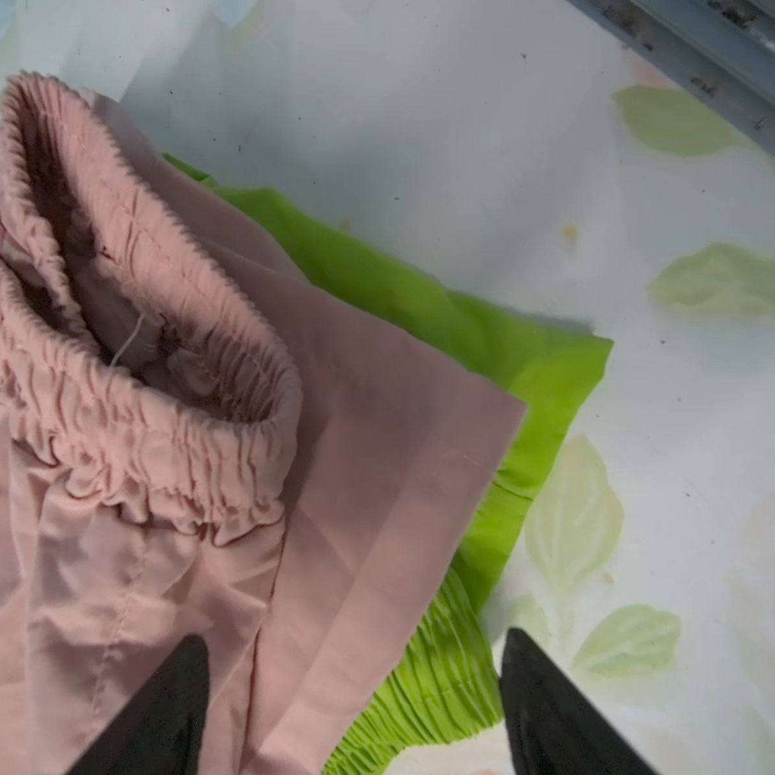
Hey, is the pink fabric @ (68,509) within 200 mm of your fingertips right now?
Yep
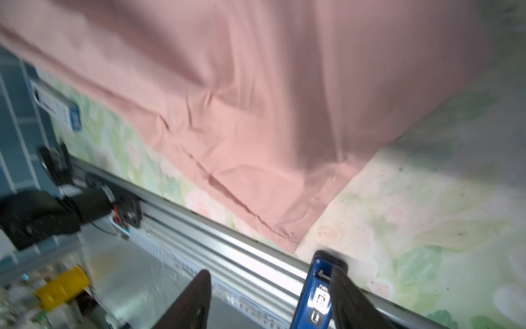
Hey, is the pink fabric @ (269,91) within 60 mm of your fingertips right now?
Nope
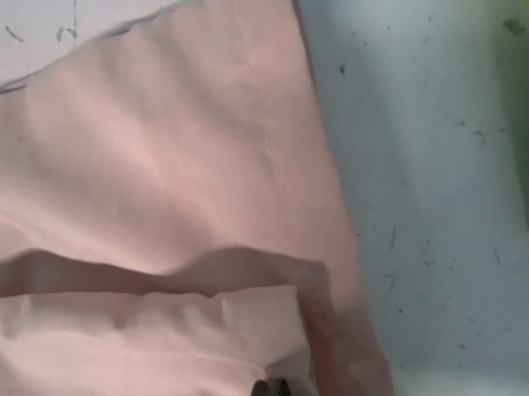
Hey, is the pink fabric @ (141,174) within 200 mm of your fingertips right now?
Yep
